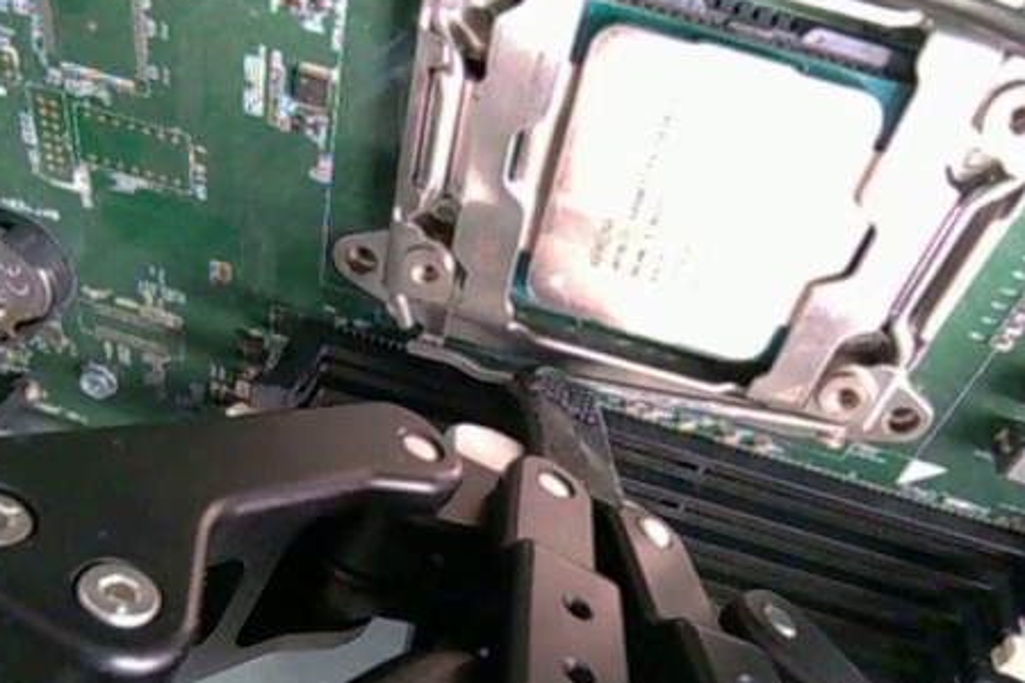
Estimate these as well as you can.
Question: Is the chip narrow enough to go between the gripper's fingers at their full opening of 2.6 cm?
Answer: Nope.

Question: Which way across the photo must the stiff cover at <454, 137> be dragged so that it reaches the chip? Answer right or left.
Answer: Right.

